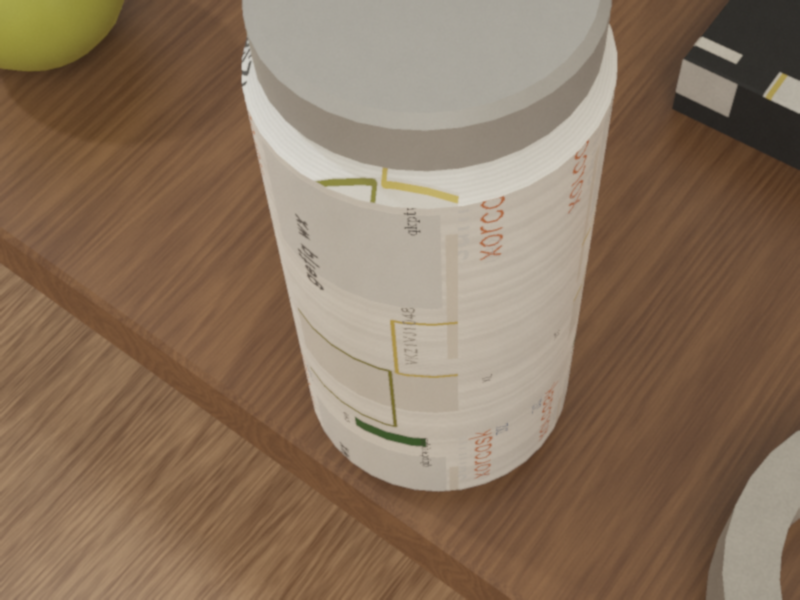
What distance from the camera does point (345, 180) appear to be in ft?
0.716

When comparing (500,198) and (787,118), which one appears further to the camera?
(787,118)

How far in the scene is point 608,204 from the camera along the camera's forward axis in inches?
14.87

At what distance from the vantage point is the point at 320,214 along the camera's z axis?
0.752ft

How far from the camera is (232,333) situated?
1.178 feet

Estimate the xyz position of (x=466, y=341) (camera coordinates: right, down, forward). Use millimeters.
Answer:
(14, 9, 258)

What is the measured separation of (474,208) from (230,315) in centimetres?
15.9

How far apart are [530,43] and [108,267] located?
20.1 centimetres

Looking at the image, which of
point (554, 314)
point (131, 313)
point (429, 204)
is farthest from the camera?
point (131, 313)

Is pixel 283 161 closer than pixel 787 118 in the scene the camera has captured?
Yes

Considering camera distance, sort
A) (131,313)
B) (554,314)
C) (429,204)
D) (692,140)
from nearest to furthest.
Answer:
(429,204) → (554,314) → (131,313) → (692,140)

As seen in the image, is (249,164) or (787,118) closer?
(787,118)

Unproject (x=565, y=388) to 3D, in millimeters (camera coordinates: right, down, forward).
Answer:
(44, 23, 325)

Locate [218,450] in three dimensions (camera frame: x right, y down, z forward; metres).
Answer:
(-0.186, 0.154, 1.257)

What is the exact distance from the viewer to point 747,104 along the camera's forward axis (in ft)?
1.224

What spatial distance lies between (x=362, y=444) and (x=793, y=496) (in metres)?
0.107

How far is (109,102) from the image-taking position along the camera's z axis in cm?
40.8

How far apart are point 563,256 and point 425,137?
0.058m

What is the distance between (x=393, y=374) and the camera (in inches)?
10.70

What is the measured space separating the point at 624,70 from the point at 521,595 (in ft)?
0.597

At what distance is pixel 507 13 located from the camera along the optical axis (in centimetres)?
21.3

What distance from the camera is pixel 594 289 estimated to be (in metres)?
0.362

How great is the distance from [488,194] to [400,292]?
1.33 inches
